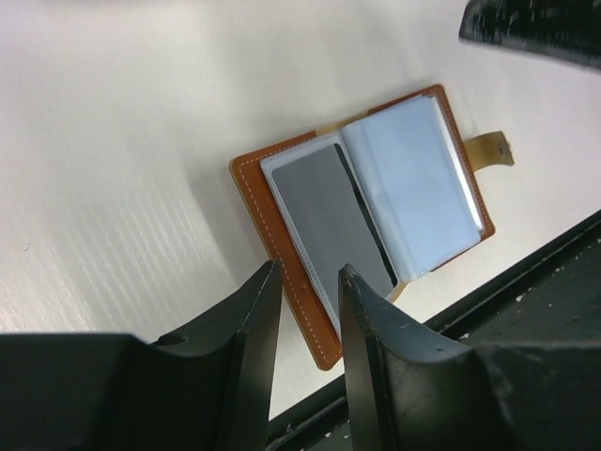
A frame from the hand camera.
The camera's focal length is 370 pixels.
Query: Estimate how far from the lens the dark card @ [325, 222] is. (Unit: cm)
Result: 18.4 cm
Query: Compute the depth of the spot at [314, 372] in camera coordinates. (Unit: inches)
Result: 7.9 in
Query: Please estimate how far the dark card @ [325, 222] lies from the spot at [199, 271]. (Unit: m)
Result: 0.066 m
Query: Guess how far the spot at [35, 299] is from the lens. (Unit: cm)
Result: 15.2 cm
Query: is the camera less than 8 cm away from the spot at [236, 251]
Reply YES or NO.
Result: NO
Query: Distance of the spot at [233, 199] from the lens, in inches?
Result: 7.2 in
